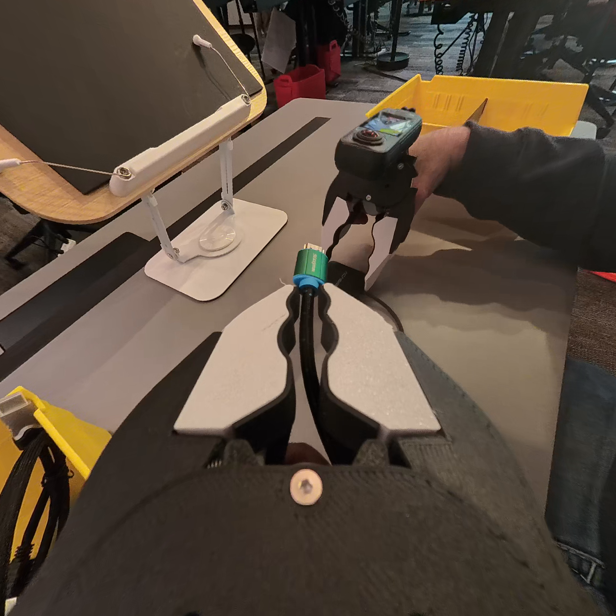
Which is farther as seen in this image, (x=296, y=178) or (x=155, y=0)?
(x=296, y=178)

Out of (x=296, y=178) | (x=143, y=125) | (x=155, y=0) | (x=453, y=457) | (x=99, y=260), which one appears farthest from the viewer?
(x=296, y=178)

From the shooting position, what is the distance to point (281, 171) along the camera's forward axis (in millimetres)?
569

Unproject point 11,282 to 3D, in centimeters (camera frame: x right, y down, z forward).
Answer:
(-174.9, -14.9, 152.5)

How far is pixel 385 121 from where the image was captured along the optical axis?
0.751 feet

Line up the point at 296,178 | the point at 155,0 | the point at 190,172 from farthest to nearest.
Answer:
1. the point at 190,172
2. the point at 296,178
3. the point at 155,0

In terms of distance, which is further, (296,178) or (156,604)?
(296,178)

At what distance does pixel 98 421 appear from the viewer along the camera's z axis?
0.965 feet

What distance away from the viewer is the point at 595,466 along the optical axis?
0.24m

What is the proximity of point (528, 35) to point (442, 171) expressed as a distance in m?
2.71

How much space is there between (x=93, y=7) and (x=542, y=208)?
53.4cm

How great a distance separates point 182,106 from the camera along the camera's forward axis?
301 mm

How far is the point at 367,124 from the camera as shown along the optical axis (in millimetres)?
223

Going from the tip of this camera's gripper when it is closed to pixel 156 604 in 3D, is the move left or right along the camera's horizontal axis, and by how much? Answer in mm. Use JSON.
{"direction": "left", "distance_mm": 22}

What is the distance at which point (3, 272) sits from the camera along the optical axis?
159.7 centimetres

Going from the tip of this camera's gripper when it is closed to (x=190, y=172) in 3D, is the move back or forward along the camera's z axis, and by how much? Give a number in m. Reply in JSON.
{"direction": "forward", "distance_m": 0.475}

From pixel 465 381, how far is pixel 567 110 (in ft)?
1.72

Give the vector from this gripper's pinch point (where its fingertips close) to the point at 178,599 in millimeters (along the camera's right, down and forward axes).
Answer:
(-19, 52, -106)

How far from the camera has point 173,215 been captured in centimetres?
51.9

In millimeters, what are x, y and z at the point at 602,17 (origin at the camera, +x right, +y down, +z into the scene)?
(1630, -1609, 1433)

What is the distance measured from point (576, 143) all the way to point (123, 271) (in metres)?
0.64

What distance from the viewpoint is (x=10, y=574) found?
206 mm

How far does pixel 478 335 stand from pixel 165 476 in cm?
33.7

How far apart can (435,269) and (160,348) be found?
0.39m

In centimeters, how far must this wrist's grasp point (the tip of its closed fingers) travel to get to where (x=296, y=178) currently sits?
48.1

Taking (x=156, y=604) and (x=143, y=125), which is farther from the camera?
(x=143, y=125)

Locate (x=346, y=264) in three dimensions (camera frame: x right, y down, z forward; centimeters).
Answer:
(5.9, -6.6, 38.9)
